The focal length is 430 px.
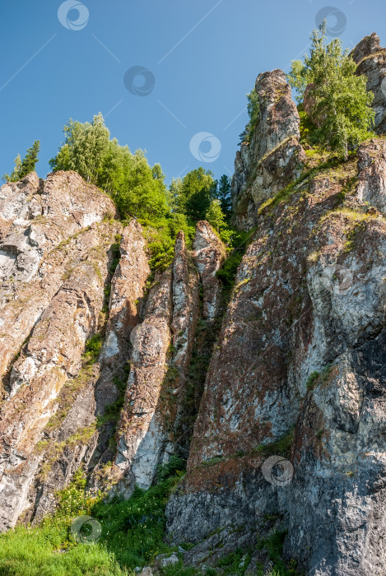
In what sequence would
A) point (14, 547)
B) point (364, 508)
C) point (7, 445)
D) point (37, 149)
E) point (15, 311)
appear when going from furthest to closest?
1. point (37, 149)
2. point (15, 311)
3. point (7, 445)
4. point (14, 547)
5. point (364, 508)

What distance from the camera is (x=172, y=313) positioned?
2305 centimetres

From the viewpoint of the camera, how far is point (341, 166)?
22891 mm

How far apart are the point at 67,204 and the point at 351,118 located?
65.0 feet

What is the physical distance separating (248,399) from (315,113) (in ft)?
68.8

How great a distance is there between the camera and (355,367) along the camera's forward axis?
42.5ft

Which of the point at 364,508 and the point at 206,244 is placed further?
the point at 206,244

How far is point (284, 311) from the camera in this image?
62.0ft

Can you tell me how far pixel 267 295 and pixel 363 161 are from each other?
291 inches

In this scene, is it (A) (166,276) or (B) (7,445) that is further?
(A) (166,276)

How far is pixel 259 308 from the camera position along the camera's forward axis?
65.8 ft

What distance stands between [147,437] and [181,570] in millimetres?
6313

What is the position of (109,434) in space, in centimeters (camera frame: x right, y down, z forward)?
(-399, 698, 2031)

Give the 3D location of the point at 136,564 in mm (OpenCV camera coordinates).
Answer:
(-1913, 9328, 14391)

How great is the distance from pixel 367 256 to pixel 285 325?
500cm

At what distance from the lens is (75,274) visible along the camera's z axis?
26531mm

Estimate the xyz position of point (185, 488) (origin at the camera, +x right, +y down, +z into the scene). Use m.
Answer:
(-0.28, 7.61, 16.23)

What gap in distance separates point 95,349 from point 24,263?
24.0 ft

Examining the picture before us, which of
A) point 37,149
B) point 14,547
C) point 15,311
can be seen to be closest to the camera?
point 14,547

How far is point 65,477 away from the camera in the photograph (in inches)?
743

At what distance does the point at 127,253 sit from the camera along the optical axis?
2777 centimetres

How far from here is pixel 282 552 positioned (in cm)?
1226
